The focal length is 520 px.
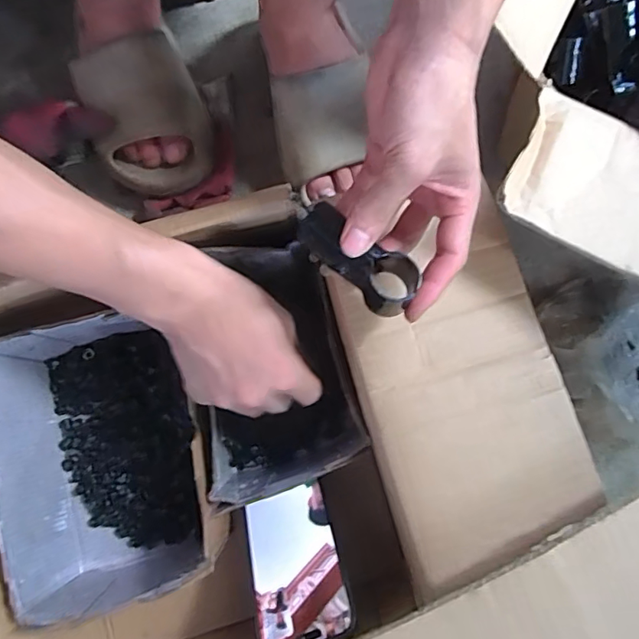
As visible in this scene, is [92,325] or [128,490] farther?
[128,490]

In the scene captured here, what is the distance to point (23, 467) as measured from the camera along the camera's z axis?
16.74 inches

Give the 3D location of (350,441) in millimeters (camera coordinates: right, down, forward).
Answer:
(30, 110, 481)

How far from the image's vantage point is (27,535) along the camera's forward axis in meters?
0.408

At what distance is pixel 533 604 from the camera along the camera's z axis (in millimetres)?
307

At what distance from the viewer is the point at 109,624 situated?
0.473m

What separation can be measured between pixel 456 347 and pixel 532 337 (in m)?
0.057

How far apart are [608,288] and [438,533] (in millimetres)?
293

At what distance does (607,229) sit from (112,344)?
408 mm

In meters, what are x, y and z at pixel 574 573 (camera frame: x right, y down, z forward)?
(0.153, 0.151, 0.310)

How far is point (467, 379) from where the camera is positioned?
36.2 centimetres

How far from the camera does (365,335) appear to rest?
1.199ft

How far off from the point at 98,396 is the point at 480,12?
16.98 inches

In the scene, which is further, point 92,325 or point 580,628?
point 92,325

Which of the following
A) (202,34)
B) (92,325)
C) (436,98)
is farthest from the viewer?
(202,34)

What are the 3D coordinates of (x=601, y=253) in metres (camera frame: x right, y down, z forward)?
(0.180, -0.043, 0.319)

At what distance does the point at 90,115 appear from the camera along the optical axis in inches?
19.60

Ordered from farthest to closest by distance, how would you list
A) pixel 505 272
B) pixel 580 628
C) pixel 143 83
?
pixel 143 83 → pixel 505 272 → pixel 580 628

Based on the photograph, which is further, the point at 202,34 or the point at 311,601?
the point at 202,34

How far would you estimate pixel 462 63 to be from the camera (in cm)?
26.6

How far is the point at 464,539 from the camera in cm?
33.7

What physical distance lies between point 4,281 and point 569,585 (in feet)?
1.415

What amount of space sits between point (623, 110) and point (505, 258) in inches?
5.83
